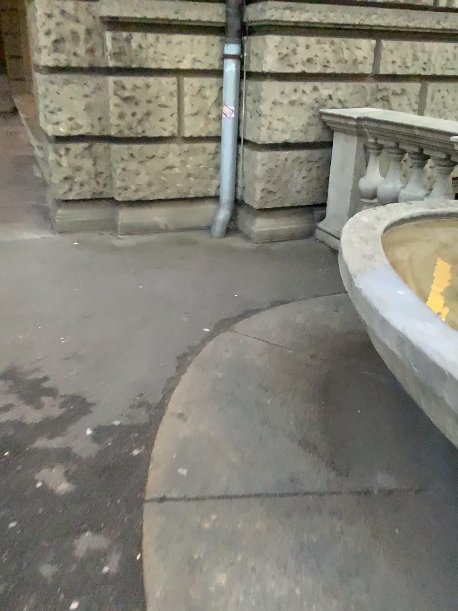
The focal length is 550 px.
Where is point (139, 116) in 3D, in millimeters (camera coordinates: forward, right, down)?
(4445, -723, -1529)

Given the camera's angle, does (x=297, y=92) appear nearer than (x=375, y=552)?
No

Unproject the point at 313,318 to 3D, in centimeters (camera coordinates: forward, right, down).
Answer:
(329, 50, 8)

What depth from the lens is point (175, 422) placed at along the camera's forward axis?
233 centimetres

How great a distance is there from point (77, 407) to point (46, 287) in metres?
1.45

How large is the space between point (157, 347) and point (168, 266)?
123 centimetres

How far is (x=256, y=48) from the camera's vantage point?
13.7ft

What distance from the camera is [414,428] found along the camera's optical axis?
7.62 ft

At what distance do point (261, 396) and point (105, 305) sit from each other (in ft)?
4.37

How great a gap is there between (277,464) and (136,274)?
2.13 meters

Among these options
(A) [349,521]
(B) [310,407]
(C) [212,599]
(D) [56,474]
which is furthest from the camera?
(B) [310,407]

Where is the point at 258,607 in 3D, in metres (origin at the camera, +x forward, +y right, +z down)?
(1.56, 0.08, 0.86)

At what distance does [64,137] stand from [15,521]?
3387 mm

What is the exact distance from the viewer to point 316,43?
424 cm

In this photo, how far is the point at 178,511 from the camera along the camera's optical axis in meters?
1.89

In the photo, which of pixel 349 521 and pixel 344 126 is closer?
pixel 349 521

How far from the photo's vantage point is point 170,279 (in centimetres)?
381

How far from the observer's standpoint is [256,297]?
140 inches

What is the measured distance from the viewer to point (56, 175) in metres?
4.59

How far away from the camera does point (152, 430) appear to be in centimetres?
228

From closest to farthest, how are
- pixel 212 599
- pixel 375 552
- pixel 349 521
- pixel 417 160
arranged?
pixel 212 599
pixel 375 552
pixel 349 521
pixel 417 160

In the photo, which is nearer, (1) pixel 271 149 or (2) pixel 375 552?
(2) pixel 375 552

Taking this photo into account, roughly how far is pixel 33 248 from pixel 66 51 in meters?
1.53
